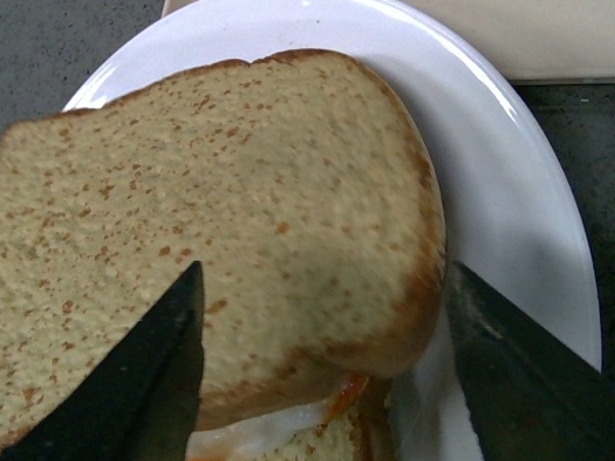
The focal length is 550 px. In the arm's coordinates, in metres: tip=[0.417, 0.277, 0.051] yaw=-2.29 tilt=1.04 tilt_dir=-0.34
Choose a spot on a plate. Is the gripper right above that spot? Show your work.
Plate: at (515, 187)
Spot straight below the gripper: (361, 292)
Error right in the image: about 0.031 m
Error up in the image: about 0.027 m
Image right, in the arm's axes = (cos(yaw), sin(yaw)) = (cos(-2.29), sin(-2.29)) = (-0.659, -0.752)
Image up, in the arm's axes = (-sin(yaw), cos(yaw)) = (0.752, -0.659)
Move = error right * image right + error up * image up = 0.031 * (-0.659, -0.752) + 0.027 * (0.752, -0.659) = (0.000, -0.041) m
Goal = tip + move = (0.417, 0.277) + (0.000, -0.041) = (0.417, 0.236) m
Length of the move = sqrt(0.000^2 + (-0.041)^2) = 0.041 m
Lined up (within 0.02 m)? 0.041 >= 0.02, so no
